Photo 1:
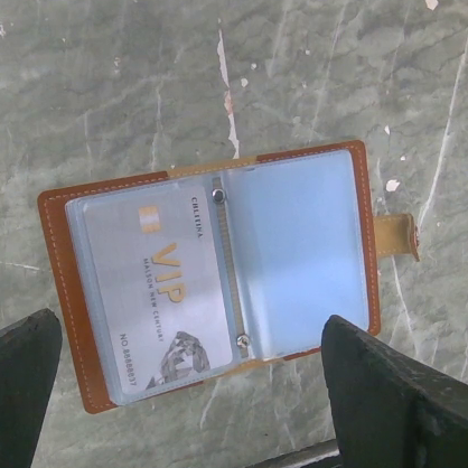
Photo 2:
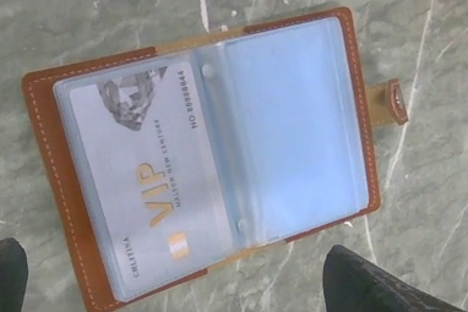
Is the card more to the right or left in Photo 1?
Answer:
Left
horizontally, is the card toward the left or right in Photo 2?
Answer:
Left
